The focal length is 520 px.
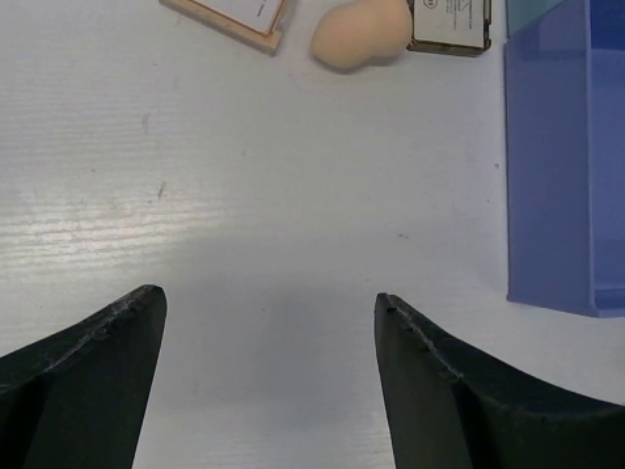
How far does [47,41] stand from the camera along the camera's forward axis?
0.269m

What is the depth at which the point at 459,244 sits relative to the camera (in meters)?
0.322

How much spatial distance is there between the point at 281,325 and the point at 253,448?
0.235 ft

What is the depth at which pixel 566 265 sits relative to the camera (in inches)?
10.89

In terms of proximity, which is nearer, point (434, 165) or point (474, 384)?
point (474, 384)

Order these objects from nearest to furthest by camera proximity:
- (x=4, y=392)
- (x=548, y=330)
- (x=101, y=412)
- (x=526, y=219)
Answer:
(x=4, y=392) → (x=101, y=412) → (x=526, y=219) → (x=548, y=330)

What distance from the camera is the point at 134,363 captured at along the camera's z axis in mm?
121

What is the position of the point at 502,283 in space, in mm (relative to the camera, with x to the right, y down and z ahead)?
(119, 31, 328)

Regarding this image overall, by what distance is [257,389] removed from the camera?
29.0cm

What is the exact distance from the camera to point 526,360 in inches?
13.01

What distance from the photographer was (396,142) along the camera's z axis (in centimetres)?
31.4

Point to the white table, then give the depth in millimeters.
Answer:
[64, 186], 269 millimeters

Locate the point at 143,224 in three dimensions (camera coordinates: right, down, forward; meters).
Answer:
(-0.093, -0.005, 0.278)

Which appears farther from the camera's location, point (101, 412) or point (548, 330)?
point (548, 330)

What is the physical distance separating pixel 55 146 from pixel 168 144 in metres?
0.059

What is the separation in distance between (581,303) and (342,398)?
13.8 centimetres

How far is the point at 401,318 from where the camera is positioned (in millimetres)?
119

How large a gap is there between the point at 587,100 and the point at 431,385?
22.7cm
